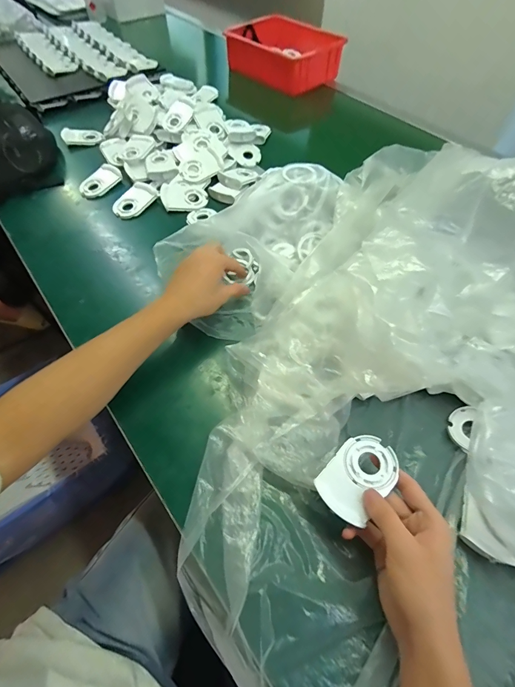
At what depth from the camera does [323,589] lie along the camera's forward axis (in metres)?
0.304

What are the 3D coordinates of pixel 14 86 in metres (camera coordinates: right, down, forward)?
(-0.699, -0.736, 0.985)

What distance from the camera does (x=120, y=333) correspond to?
0.377 m

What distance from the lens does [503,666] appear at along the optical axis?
28.3cm

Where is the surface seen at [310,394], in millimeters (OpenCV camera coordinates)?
(58, 57, 377)

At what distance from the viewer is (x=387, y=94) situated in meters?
1.405

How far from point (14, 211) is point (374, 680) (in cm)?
84.2

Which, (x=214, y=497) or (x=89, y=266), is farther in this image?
(x=89, y=266)

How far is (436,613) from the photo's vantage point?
0.800 feet

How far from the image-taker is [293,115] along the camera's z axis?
1.058m

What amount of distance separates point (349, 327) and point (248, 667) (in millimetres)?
313

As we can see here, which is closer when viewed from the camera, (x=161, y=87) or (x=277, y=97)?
(x=161, y=87)

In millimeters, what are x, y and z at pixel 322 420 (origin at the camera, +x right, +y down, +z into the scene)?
(72, 86, 378)

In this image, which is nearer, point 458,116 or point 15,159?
point 15,159

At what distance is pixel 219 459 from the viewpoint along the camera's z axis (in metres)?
0.364

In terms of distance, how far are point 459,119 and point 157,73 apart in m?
1.114

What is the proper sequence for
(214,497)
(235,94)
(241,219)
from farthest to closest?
(235,94) > (241,219) > (214,497)

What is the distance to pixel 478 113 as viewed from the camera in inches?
51.46

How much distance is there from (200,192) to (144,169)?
0.422 ft

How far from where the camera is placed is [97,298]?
1.695 feet

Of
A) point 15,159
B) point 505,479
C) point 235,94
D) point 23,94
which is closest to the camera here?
point 505,479

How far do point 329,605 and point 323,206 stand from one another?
0.491 meters

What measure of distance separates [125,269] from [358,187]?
1.262ft
